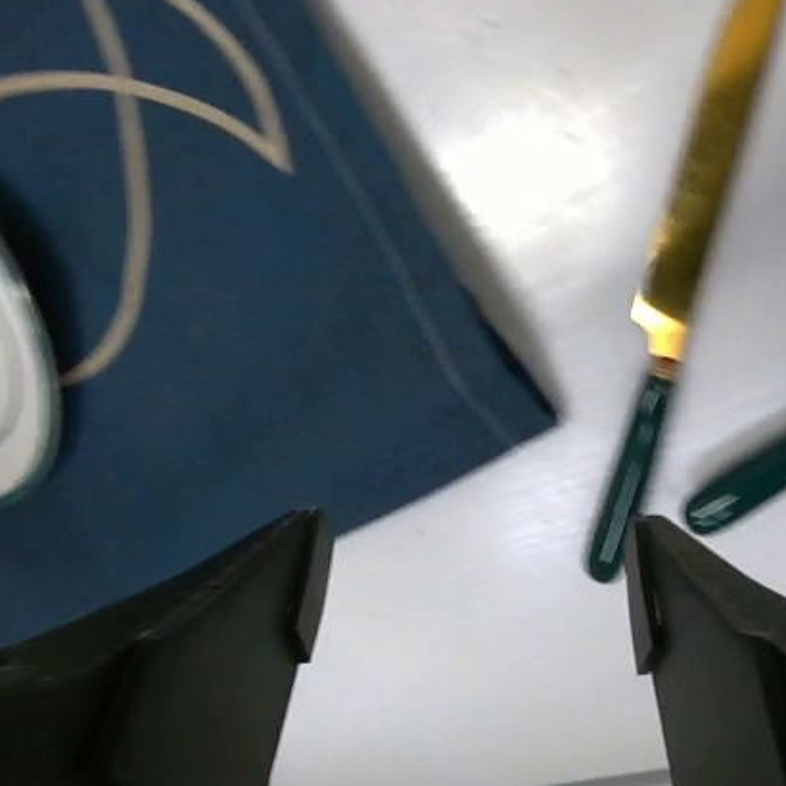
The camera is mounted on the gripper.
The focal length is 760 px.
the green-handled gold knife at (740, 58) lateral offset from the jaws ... 2.6 inches to the right.
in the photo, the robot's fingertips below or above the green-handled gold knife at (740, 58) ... Below.
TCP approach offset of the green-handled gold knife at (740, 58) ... 4.5 inches.
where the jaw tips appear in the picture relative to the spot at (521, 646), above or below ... Above.
